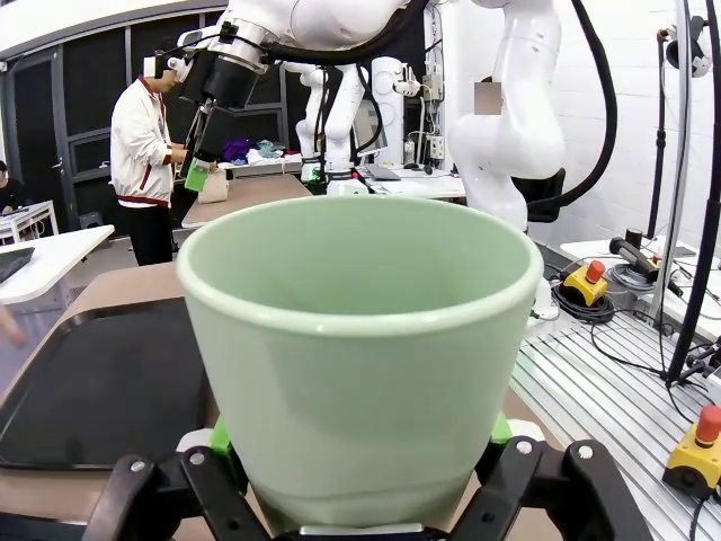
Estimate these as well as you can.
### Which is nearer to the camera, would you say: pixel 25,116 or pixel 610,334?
Pixel 610,334.

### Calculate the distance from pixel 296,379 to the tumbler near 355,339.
~1.3 centimetres.

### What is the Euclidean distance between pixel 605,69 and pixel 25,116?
~566.4 centimetres.

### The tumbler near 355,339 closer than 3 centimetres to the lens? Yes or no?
No.

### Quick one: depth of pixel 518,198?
~70.6 centimetres.

